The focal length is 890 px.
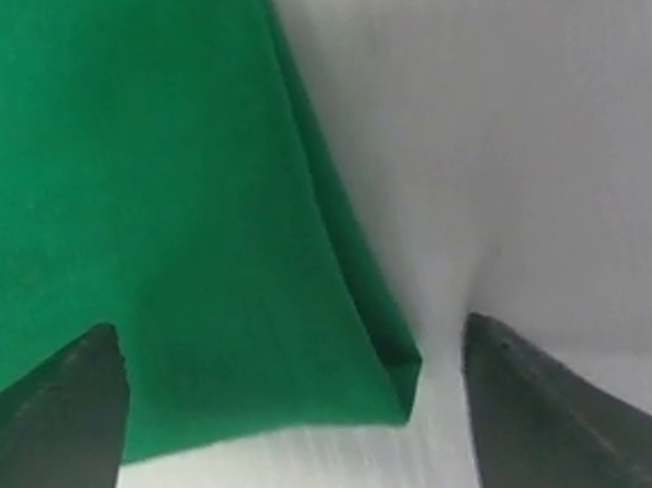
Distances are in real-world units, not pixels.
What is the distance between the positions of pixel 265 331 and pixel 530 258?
0.172ft

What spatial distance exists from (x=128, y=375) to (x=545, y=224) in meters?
0.092

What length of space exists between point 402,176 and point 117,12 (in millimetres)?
60

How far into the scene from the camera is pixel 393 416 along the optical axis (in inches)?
6.54

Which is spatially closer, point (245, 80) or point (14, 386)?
point (14, 386)

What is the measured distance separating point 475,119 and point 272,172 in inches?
1.48

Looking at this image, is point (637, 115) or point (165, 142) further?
point (165, 142)

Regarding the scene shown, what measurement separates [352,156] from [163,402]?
0.069m

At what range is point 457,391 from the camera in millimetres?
171

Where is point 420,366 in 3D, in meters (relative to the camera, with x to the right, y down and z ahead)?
(0.017, 0.023, 0.165)

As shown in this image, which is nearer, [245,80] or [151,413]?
[245,80]

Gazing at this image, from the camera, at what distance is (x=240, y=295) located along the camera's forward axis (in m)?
0.171

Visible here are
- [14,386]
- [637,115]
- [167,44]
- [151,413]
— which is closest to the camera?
[14,386]

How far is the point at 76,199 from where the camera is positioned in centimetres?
17.8

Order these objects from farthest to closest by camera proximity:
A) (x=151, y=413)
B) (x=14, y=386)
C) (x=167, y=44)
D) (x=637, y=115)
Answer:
(x=151, y=413), (x=167, y=44), (x=637, y=115), (x=14, y=386)

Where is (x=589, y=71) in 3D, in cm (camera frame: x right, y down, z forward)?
(4.0, -2.6, 13.7)

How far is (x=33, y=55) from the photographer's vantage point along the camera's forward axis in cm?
16.8

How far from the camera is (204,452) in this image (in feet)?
0.674

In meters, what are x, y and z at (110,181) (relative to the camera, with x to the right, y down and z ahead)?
(-0.042, -0.012, 0.173)

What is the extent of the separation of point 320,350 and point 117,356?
4.1 cm

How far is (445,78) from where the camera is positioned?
14.6cm

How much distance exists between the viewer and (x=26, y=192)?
0.595 feet

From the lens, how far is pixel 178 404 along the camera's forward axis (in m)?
0.186
